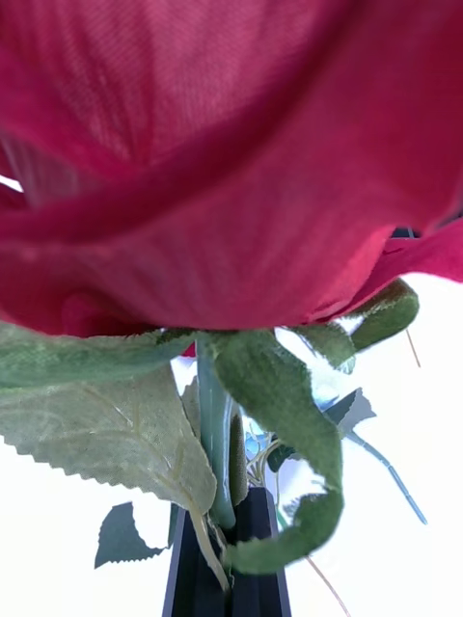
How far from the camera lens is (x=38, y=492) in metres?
0.26

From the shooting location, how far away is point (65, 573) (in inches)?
9.85

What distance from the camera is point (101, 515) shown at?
265 millimetres

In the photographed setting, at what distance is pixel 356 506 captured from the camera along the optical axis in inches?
13.03

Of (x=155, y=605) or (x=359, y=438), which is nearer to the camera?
(x=155, y=605)

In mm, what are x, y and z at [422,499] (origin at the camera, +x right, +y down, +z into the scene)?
(183, 182, 355)

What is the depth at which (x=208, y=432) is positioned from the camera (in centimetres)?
8.5

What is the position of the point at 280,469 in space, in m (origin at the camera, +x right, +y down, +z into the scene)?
(0.043, 0.135, 0.316)

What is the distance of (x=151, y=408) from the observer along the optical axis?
2.91 inches

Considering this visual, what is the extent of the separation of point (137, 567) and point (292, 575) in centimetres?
12.3

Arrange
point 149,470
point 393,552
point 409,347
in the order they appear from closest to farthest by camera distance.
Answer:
point 149,470
point 393,552
point 409,347

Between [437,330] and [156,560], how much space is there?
35.8 centimetres

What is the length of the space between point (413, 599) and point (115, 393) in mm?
393

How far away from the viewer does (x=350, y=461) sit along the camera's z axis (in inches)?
13.44

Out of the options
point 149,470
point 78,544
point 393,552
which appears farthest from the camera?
point 393,552

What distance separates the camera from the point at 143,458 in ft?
0.24

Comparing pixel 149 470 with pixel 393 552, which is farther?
pixel 393 552

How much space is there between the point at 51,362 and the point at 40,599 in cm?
27.0

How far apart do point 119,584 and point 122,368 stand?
0.27 metres

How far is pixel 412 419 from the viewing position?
0.38 metres

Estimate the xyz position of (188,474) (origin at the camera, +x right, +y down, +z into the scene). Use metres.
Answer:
(-0.008, 0.034, 0.078)
